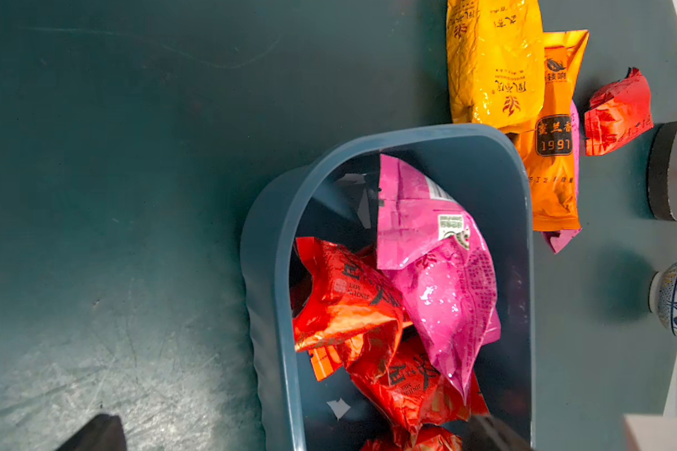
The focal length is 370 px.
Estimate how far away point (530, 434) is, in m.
0.219
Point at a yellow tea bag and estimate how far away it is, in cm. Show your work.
Pixel: (493, 7)
Edges: (446, 40), (542, 38)
Size in pixels = sqrt((542 - 446)^2 + (40 - 38)^2) = 96 px
Physical size ≈ 6.0 cm
Depth = focal length * physical size / size in pixels = 370 * 6.0 / 96 = 23.1 cm
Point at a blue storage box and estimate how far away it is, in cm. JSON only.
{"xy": [464, 154], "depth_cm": 19.5}
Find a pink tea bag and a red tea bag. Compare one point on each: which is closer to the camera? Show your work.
Pink tea bag: at (435, 259), depth ≈ 18.0 cm
Red tea bag: at (618, 117), depth ≈ 33.0 cm
Comparison: 18.0 < 33.0
Answer: pink tea bag
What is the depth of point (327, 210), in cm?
21.1
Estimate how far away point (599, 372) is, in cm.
41.5
